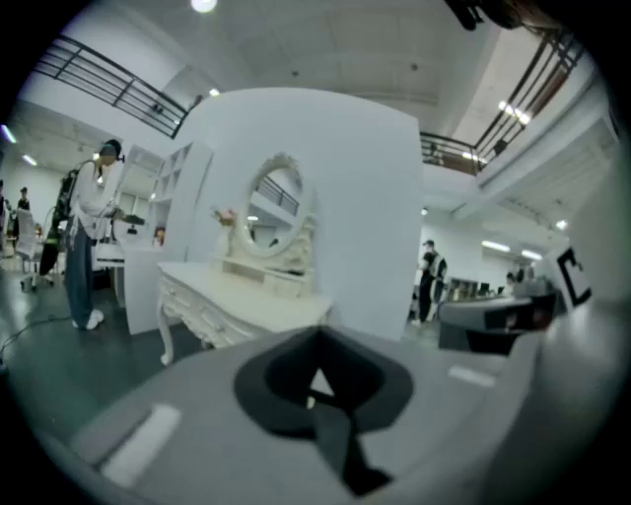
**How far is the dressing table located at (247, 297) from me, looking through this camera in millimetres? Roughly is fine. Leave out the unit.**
538

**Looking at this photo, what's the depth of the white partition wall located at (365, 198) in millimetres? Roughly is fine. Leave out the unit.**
783

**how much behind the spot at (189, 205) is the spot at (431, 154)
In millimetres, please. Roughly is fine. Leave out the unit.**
879

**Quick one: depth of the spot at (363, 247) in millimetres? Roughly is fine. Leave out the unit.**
767

